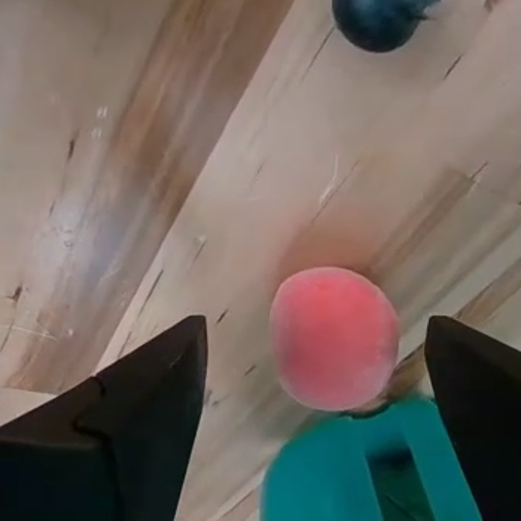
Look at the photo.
the red ball breadth ... 0.03 metres
